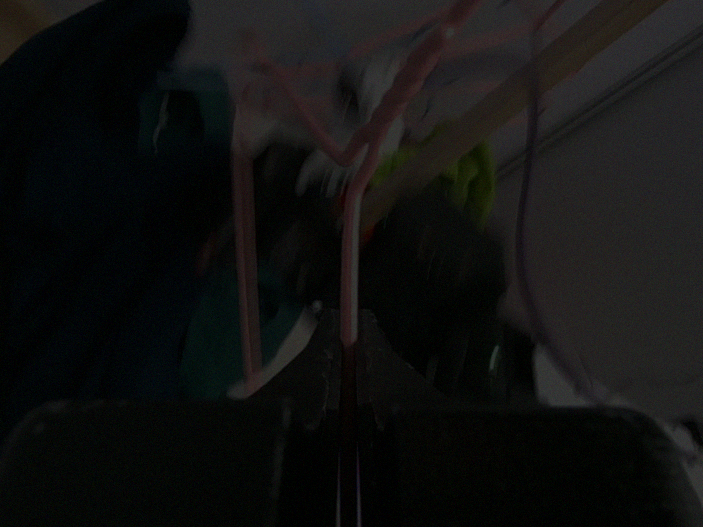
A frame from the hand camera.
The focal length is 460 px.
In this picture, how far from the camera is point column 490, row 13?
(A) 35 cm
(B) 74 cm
B
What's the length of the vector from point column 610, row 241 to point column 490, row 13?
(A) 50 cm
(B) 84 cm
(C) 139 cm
A
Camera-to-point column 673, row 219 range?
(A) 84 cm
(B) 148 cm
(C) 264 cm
A
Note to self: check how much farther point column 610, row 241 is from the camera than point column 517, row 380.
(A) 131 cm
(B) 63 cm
B
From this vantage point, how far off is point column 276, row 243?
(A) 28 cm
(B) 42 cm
A
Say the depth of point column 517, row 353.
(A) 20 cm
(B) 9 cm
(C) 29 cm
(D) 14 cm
C
